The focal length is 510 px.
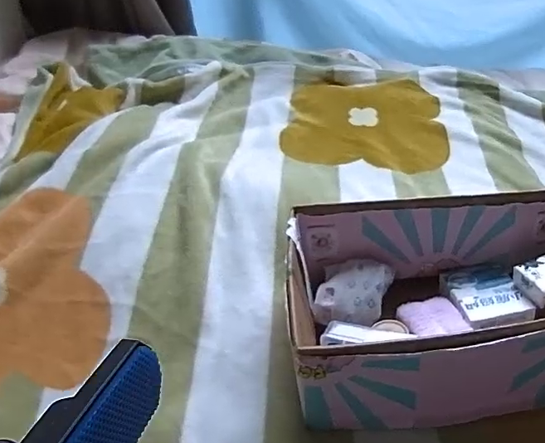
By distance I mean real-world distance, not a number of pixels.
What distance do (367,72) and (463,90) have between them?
0.544 ft

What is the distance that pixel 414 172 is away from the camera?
63.6 cm

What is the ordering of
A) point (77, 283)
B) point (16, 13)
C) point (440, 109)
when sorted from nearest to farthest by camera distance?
point (77, 283)
point (440, 109)
point (16, 13)

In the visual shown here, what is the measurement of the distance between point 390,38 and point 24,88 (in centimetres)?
80.8

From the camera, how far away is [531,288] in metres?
0.41

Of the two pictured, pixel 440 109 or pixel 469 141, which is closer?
pixel 469 141

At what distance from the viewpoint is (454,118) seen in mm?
728

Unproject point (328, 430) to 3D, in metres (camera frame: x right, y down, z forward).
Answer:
(0.038, 0.164, 0.378)

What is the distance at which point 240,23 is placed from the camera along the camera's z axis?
1154 mm

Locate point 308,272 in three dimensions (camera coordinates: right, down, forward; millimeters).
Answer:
(34, 48, 481)

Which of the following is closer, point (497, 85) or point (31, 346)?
point (31, 346)

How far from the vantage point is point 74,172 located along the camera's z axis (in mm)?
574

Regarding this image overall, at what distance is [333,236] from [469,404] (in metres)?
0.20

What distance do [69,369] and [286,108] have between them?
20.57 inches

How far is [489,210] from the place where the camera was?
1.461 feet

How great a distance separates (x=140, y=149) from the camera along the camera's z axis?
61.0cm

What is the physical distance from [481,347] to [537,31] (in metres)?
1.01

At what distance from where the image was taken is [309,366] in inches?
13.02

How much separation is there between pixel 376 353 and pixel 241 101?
57.7 cm

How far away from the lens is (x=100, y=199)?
0.55 metres

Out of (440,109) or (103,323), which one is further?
(440,109)

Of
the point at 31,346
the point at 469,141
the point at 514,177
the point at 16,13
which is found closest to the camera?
the point at 31,346

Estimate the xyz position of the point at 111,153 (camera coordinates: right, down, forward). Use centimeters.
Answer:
(-19.8, -7.9, 59.9)
